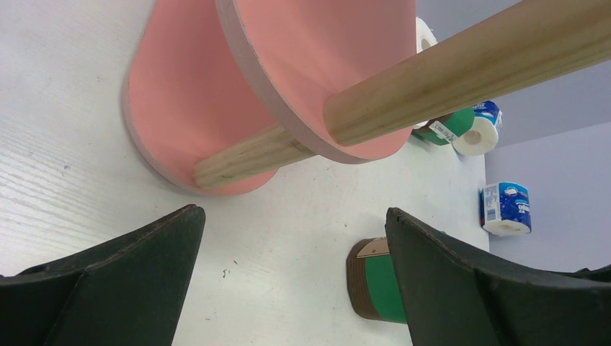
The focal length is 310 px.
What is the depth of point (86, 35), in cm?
27.3
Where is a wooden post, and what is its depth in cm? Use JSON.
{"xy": [544, 39], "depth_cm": 10.1}
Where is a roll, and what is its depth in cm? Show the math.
Location: (506, 203)
Endpoints: (502, 182), (507, 235)
Apparent size = sqrt((507 - 502)**2 + (235 - 182)**2) = 53 px
True size ~ 13.6 cm
Depth = focal length * true size / apparent size = 310 * 13.6 / 53 = 79.5 cm
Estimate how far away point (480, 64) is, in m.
0.115
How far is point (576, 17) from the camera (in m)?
0.094
